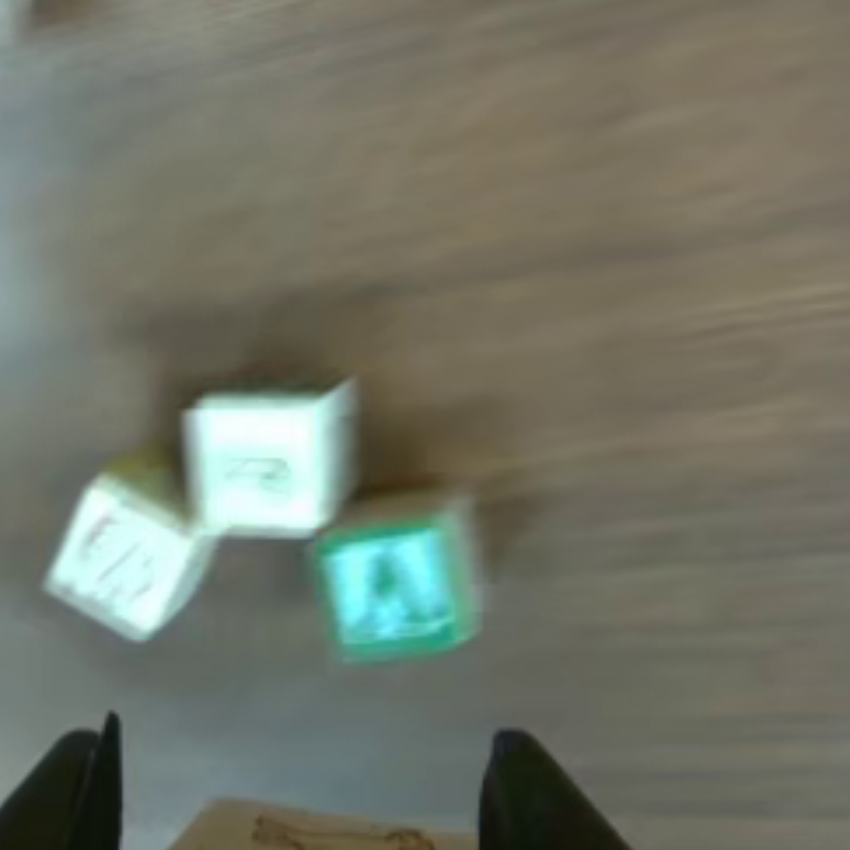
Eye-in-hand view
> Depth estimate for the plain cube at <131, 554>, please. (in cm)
26.7 cm.
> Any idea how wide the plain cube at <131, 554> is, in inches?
Best guess: 1.3 in.
